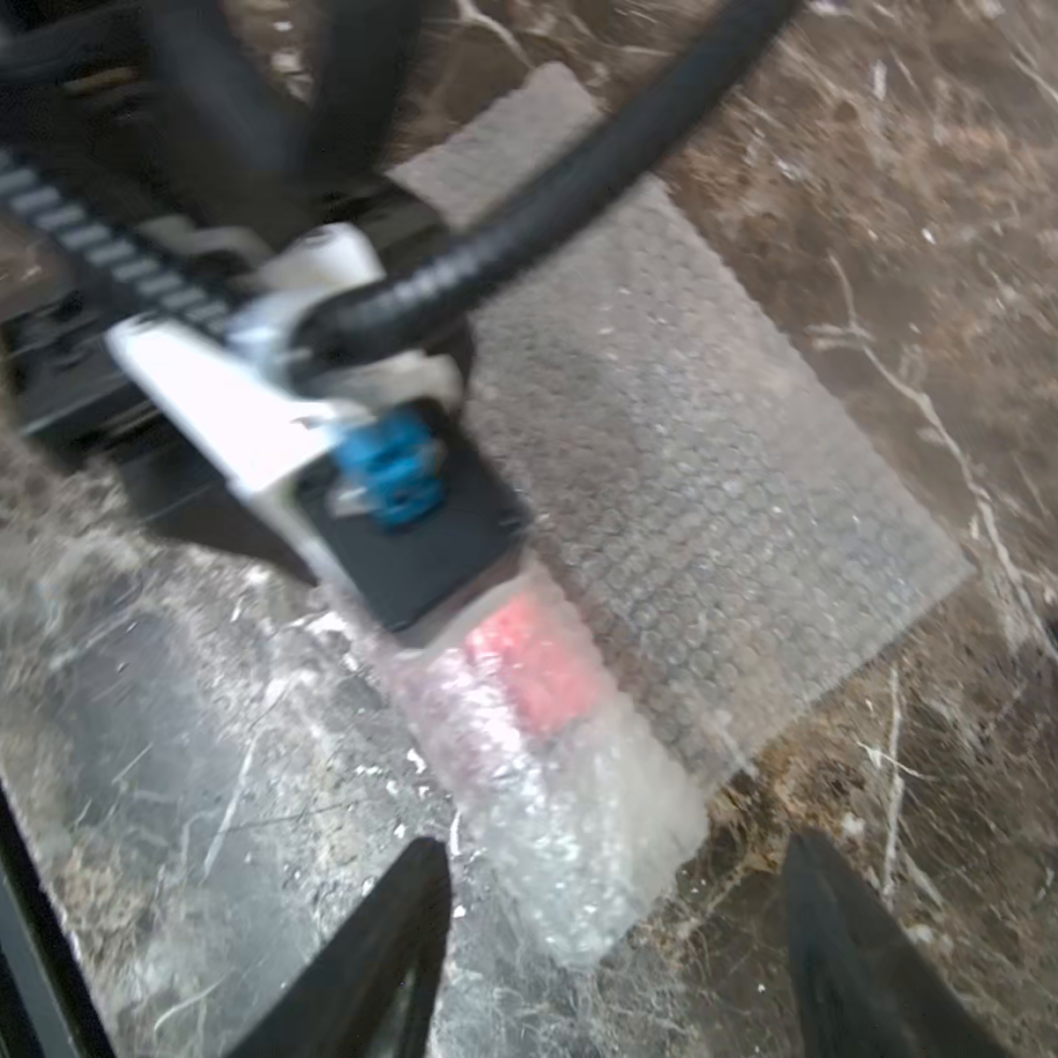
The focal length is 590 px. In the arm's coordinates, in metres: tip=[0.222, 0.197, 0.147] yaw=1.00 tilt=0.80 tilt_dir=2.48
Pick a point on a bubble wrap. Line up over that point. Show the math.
Bubble wrap: pixel (745, 553)
Where the gripper would land: (585, 796)
Error right in the picture ≈ 0.066 m
Error up in the picture ≈ 0.091 m
Picture right, in the arm's axes = (cos(yaw), sin(yaw)) = (cos(1.00), sin(1.00)) = (0.540, 0.841)
Picture up, in the arm's axes = (-sin(yaw), cos(yaw)) = (-0.841, 0.540)
Move = error right × picture right + error up × picture up = 0.066 × (0.540, 0.841) + 0.091 × (-0.841, 0.540) = (-0.041, 0.105) m
Goal = tip + move = (0.222, 0.197) + (-0.041, 0.105) = (0.181, 0.302) m
Length of the move = √((-0.041)² + 0.105²) = 0.113 m
Already lined up (within 0.02 m)? 0.113 ≥ 0.02, so no
